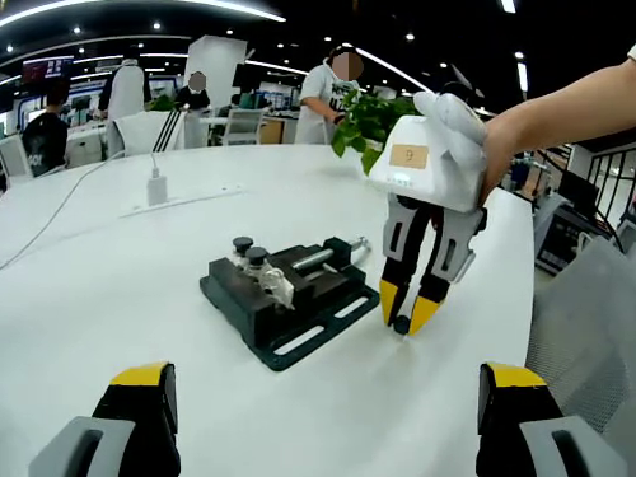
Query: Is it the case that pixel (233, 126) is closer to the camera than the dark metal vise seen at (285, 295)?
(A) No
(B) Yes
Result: (A) No
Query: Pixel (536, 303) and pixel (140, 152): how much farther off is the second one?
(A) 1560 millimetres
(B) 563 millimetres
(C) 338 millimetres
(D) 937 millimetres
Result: (B) 563 millimetres
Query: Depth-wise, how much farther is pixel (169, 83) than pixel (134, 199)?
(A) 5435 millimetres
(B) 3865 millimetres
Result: (B) 3865 millimetres
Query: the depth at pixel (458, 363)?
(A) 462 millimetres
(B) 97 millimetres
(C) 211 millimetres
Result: (C) 211 millimetres
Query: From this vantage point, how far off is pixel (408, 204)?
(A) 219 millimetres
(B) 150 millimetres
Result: (A) 219 millimetres
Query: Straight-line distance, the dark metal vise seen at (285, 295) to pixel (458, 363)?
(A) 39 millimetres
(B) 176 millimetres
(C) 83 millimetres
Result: (B) 176 millimetres
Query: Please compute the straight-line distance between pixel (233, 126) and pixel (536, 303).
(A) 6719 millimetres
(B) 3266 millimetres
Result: (B) 3266 millimetres
